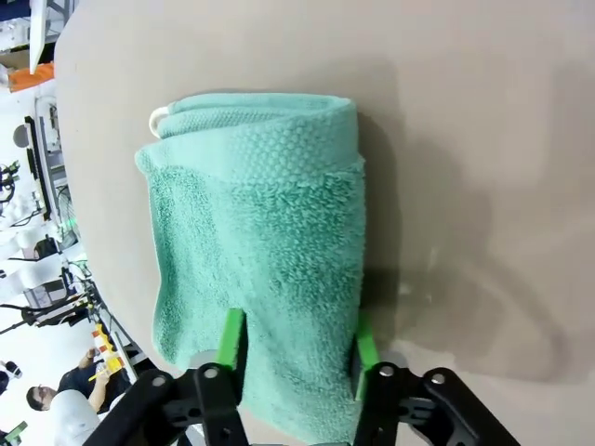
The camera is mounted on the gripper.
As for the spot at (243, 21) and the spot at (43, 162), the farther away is the spot at (43, 162).
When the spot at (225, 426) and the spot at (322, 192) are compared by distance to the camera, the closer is the spot at (225, 426).
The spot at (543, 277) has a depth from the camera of 3.6 in.
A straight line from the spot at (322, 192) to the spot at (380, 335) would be 3.2 in long.
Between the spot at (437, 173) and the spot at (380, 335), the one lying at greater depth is the spot at (380, 335).
